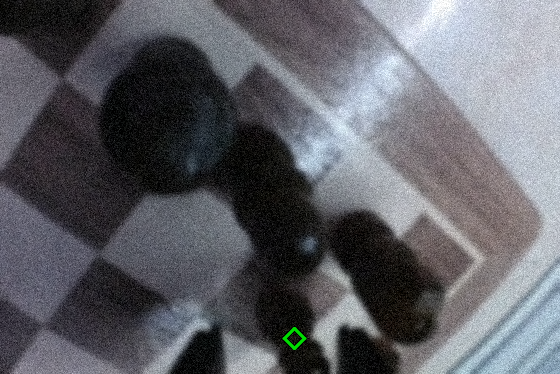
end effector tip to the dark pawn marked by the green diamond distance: 0.005 m.
